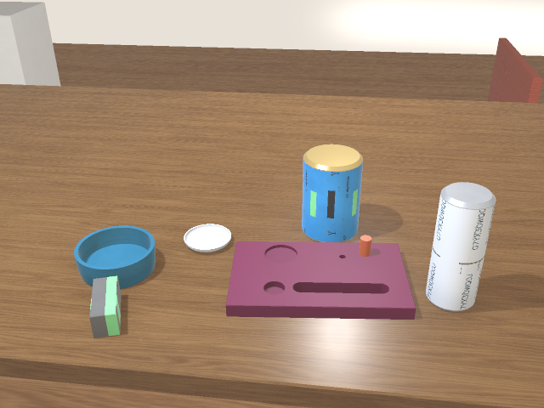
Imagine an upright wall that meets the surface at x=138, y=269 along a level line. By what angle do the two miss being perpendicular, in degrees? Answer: 87
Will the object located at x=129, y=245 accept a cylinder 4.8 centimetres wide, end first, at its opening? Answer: yep
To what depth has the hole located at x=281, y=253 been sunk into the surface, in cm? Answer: 0.4
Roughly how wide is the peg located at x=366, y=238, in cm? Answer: 1.3
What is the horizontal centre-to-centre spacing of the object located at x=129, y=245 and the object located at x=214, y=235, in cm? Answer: 11.6
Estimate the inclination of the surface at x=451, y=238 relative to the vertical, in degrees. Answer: 0
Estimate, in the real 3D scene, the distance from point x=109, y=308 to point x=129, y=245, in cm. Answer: 15.0
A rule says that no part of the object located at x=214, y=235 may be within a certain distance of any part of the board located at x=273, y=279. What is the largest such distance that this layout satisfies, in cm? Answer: 1.3
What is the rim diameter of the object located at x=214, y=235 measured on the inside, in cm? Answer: 5.8
